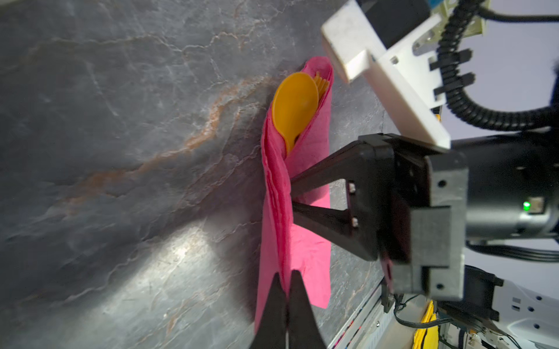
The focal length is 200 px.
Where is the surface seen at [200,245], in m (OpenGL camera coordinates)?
(-0.053, -0.044, -0.125)

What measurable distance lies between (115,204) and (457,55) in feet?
0.615

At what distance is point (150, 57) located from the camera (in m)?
0.098

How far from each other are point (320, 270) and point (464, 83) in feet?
0.558

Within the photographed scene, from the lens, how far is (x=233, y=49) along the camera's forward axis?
12.5 centimetres

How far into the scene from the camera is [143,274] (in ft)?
0.348

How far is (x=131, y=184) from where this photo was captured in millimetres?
98

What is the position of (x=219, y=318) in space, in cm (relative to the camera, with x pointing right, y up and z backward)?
(-4.5, -9.8, -14.0)

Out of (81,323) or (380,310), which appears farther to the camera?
(380,310)

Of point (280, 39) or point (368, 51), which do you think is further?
point (280, 39)

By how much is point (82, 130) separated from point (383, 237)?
156 millimetres

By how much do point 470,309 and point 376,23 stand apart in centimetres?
41.7

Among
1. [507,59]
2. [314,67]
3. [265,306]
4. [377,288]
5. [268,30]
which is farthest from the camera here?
[507,59]

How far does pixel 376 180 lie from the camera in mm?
109

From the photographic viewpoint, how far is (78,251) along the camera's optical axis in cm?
8.9

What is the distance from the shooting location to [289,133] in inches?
6.06

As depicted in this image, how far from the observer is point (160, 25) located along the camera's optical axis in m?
0.099

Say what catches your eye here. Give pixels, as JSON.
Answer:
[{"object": "paper napkin", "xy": [309, 241]}]
